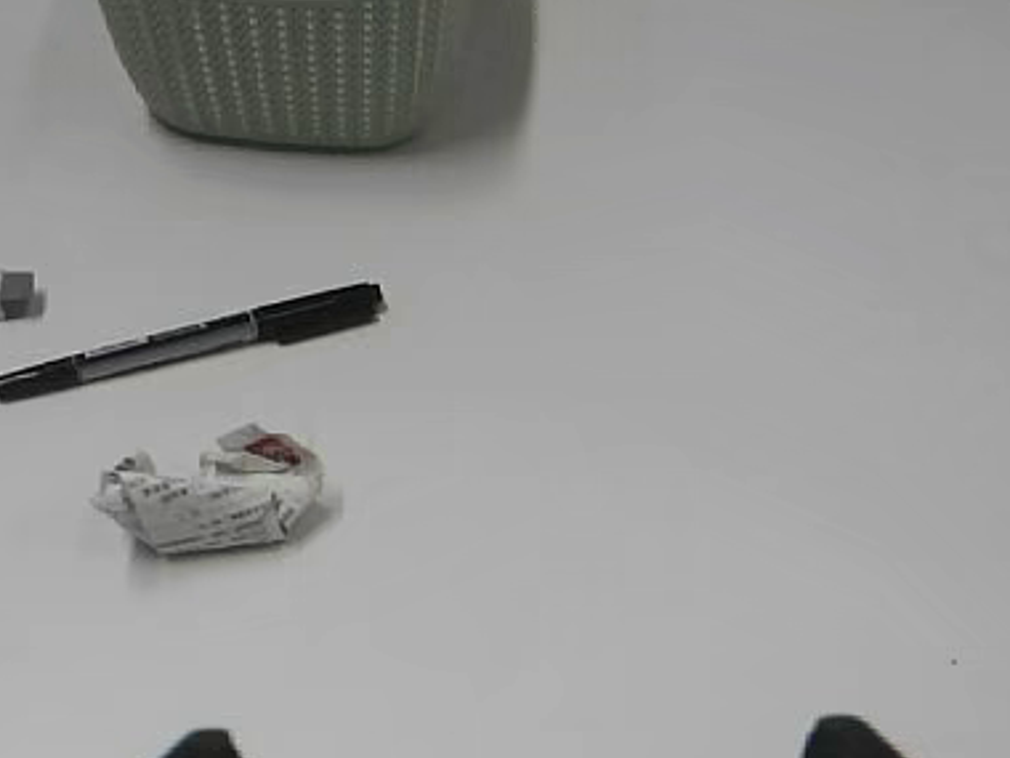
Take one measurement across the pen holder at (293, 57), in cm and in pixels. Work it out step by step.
Physical size: about 12.5 cm
Edge pixels: (120, 57), (447, 57)
Size in pixels = 447 - 120 = 327 px
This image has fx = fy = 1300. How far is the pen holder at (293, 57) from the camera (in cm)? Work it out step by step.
Distance from the camera = focal length * physical size / size in pixels = 1300 * 12.5 / 327 = 49.7 cm
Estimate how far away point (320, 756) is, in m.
0.371
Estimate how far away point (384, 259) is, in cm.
50.3
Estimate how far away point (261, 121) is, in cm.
52.2
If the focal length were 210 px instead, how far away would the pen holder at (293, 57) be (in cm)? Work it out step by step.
Distance from the camera = focal length * physical size / size in pixels = 210 * 12.5 / 327 = 8.0 cm
